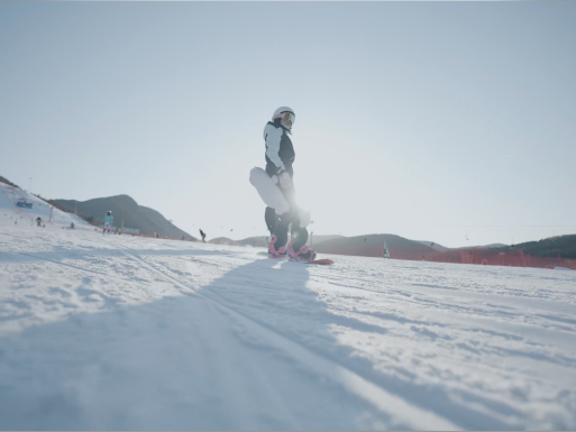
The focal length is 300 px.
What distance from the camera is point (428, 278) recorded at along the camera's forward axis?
345 cm

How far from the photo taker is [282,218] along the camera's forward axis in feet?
20.4

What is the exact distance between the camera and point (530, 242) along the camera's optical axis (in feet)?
183

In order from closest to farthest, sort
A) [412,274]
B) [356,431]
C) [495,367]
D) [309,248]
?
[356,431], [495,367], [412,274], [309,248]

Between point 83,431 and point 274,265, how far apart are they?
378 cm

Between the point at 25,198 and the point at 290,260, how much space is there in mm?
61309

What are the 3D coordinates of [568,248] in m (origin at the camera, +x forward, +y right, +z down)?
(50.69, 49.04, 5.67)

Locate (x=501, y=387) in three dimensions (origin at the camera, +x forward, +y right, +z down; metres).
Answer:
(0.83, 0.60, 0.49)

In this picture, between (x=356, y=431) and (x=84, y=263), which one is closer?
(x=356, y=431)

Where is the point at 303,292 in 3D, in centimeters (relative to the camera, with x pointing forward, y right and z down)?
(227, 12, 57)

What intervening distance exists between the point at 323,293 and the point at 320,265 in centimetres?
288

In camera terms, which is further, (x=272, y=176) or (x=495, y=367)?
(x=272, y=176)

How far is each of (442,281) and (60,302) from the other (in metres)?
3.29

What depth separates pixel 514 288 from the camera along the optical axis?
2742 mm

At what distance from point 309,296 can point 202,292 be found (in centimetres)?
74

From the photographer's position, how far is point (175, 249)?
653 cm

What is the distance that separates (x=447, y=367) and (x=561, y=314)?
50.4 inches

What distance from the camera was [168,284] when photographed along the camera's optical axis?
233 centimetres

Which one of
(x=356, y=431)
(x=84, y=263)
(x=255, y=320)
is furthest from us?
(x=84, y=263)

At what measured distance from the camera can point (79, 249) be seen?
406 centimetres

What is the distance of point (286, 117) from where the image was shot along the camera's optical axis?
248 inches

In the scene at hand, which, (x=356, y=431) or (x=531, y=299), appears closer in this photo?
(x=356, y=431)

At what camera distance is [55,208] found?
52754mm
